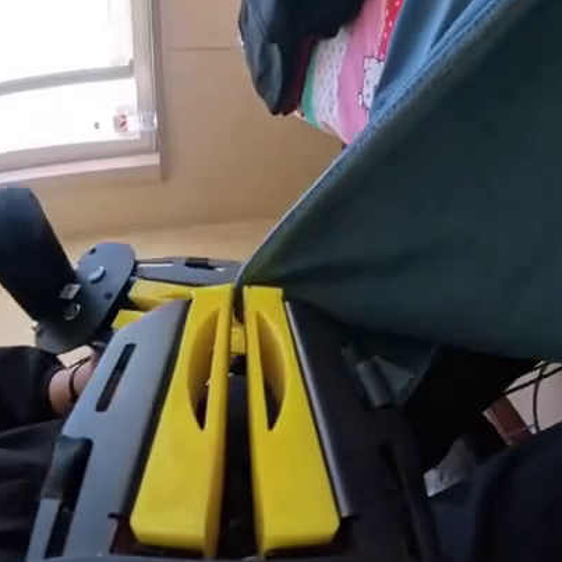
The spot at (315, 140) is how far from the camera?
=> 70in
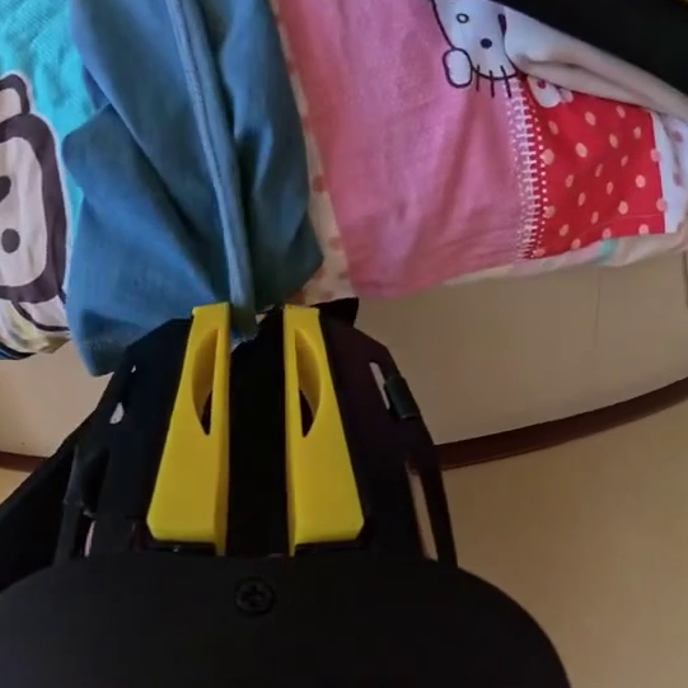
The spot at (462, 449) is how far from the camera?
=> 38in
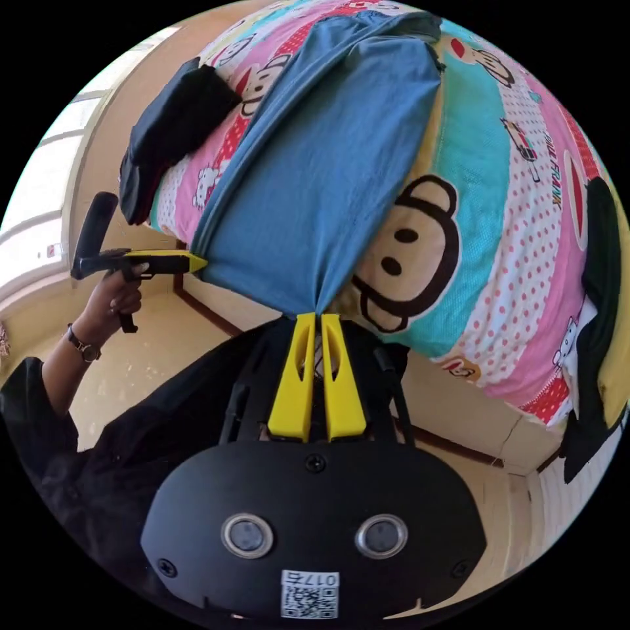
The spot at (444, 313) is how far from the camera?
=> 7in
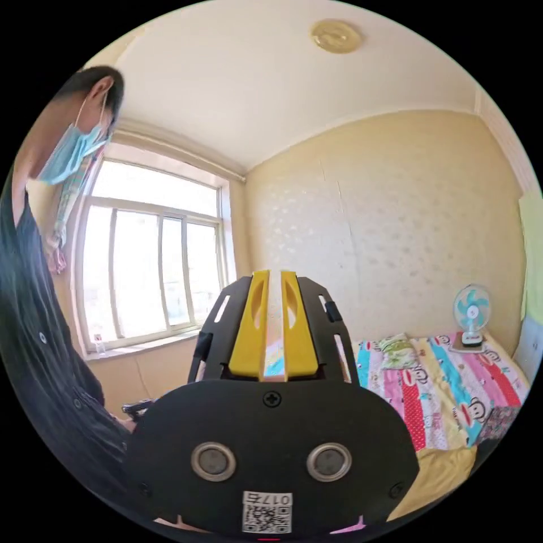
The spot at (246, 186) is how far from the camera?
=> 94in
